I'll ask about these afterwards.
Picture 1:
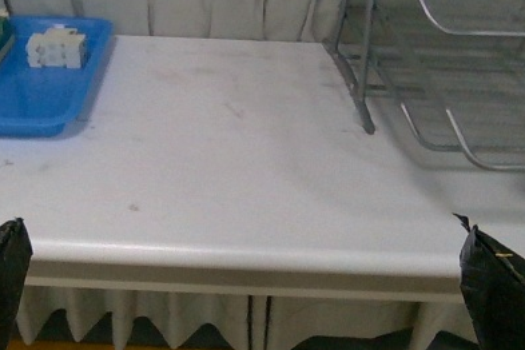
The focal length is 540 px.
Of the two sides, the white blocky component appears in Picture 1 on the left.
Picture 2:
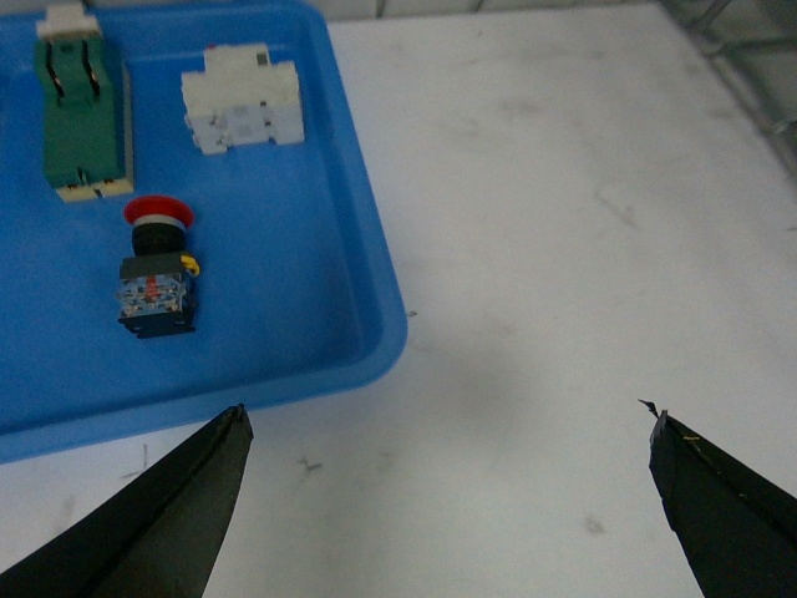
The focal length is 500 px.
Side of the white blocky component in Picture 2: left.
